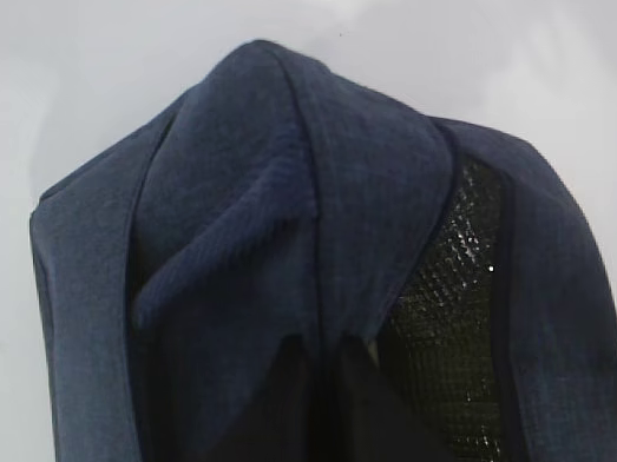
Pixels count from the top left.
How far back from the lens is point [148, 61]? roughly 32.4 cm
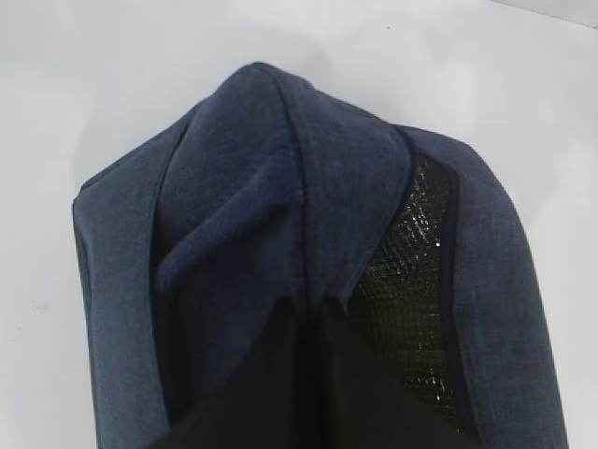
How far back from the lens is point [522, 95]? roughly 43.4 cm
